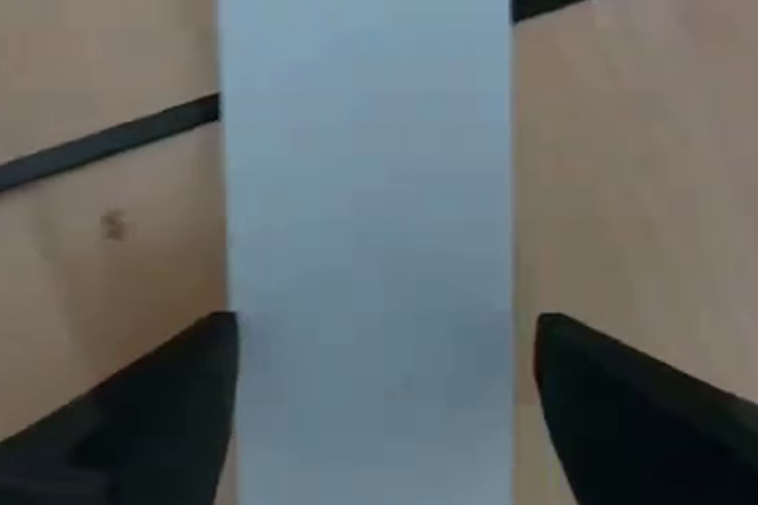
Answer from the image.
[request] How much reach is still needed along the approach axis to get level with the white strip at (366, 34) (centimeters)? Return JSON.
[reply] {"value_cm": 2.6}
